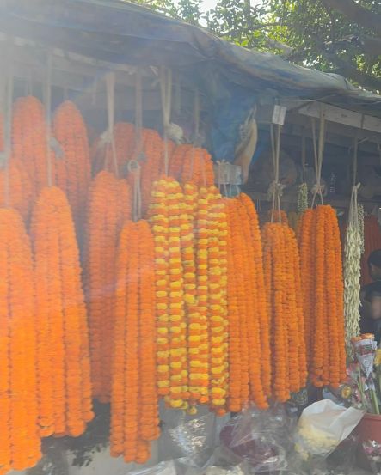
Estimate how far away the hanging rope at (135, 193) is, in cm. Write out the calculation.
Endpoints: (133, 159), (135, 221)
True size ≈ 28.4 cm
Size in the image = sqrt((135 - 133)^2 + (221 - 159)^2) = 62 px
Focal length ≈ 500 px
Distance = focal length * true size / size in the image = 500 * 28.4 / 62 = 229.0 cm
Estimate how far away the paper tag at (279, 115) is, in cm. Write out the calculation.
Endpoints: (280, 105), (277, 125)
True size ≈ 11.1 cm
Size in the image = sqrt((280 - 277)^2 + (125 - 105)^2) = 20 px
Distance = focal length * true size / size in the image = 500 * 11.1 / 20 = 277.5 cm
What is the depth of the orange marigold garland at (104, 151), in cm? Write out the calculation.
Endpoints: (118, 122), (118, 172)
True size ≈ 24.4 cm
Size in the image = 172 - 122 = 50 px
Distance = focal length * true size / size in the image = 500 * 24.4 / 50 = 244.0 cm
